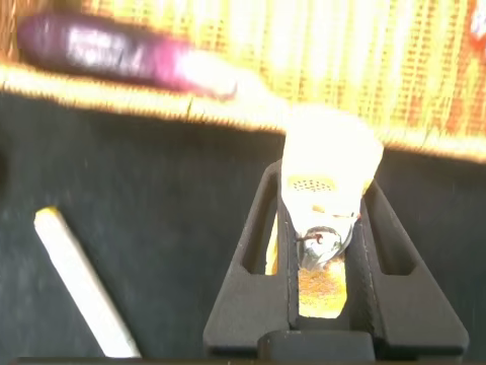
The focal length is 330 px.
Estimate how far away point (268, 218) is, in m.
0.103
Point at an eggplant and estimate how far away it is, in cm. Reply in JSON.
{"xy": [73, 44], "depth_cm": 19.3}
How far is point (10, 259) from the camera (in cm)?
25.3
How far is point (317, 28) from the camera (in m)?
0.233
